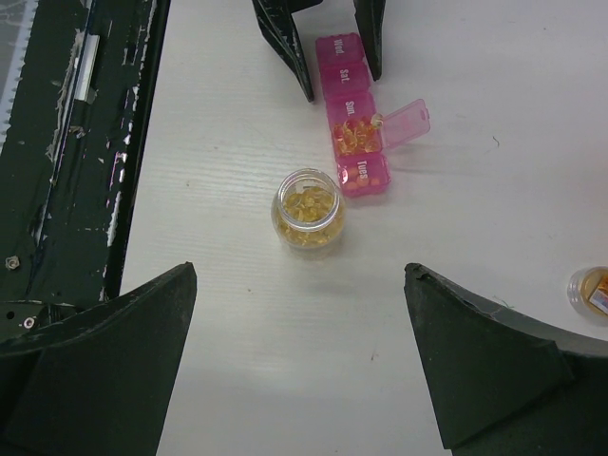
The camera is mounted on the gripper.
* **axial distance tip to the pink pill box at column 364, row 133:** 16.5 centimetres.
* **camera range to the jar at column 307, row 213:** 22.5 centimetres.
